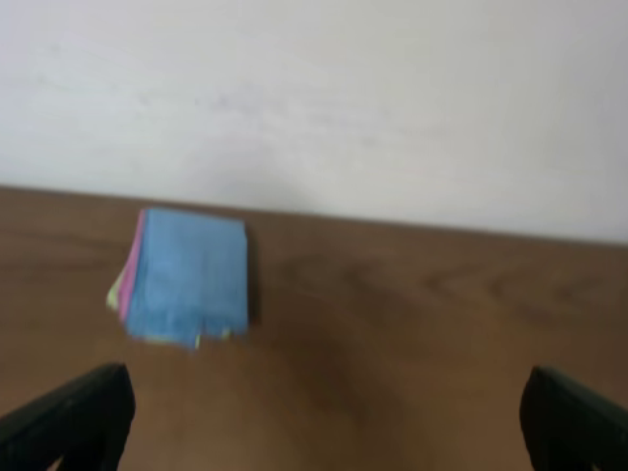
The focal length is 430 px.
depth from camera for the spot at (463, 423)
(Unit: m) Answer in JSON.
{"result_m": 0.471}
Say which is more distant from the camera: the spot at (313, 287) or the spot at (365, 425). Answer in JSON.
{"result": "spot at (313, 287)"}
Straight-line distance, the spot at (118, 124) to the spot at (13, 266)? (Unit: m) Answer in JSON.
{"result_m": 0.221}
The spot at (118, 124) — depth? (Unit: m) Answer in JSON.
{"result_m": 0.578}
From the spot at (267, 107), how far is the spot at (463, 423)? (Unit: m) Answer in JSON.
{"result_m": 0.446}
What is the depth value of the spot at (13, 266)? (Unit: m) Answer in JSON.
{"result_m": 0.529}
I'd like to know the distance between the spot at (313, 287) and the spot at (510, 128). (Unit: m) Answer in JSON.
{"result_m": 0.334}
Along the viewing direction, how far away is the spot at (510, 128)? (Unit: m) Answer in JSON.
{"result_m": 0.553}
